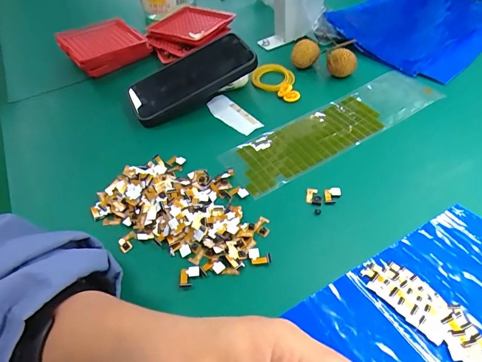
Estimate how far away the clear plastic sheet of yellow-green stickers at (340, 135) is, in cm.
41.1
